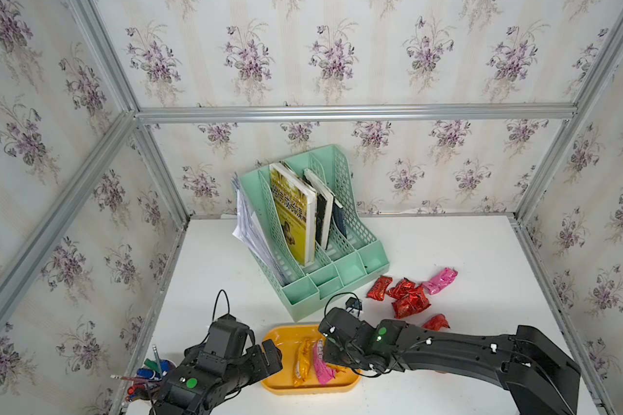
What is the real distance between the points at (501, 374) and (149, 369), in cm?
71.4
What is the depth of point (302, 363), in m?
0.84
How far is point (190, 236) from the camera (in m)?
1.19
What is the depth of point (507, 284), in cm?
106.6
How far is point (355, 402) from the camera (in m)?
0.84
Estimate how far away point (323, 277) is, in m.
0.99
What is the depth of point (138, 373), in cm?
75.8
